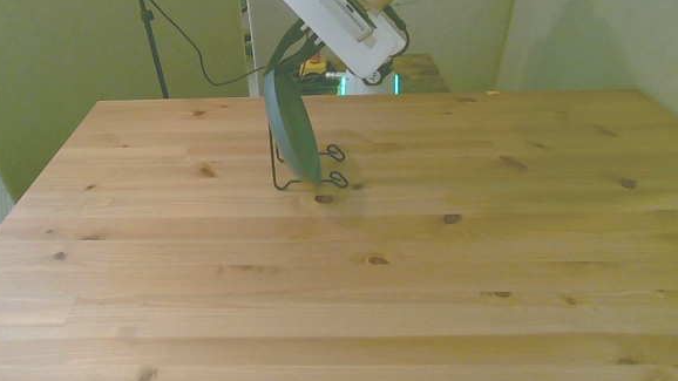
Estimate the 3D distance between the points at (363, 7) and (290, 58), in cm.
12.3
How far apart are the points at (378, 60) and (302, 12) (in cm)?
12.4
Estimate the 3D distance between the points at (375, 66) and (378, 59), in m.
0.011
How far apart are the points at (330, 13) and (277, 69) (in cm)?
11.1
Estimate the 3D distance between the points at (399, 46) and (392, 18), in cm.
4.2
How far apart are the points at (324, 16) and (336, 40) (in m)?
0.036
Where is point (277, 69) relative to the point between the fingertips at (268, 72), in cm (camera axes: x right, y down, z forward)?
1.5, -0.2, -1.4
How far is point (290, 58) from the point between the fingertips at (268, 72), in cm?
4.4
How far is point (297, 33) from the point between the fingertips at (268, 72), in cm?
7.6
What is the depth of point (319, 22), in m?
0.618
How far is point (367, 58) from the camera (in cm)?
63.5
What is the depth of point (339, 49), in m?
0.632
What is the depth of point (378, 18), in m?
0.615
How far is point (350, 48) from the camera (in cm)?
63.1
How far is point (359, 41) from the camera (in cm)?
62.6
